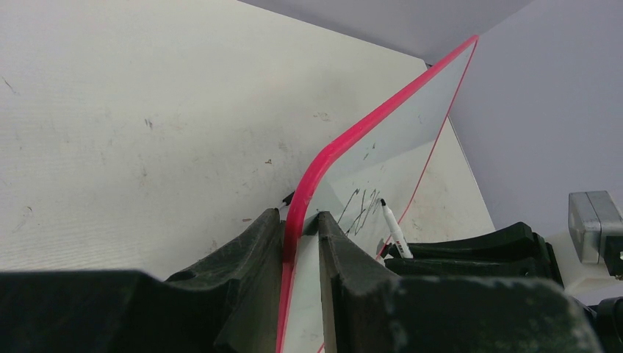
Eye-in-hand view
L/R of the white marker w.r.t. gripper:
Right
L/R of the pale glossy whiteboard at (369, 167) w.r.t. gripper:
Right
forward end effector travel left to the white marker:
3 in
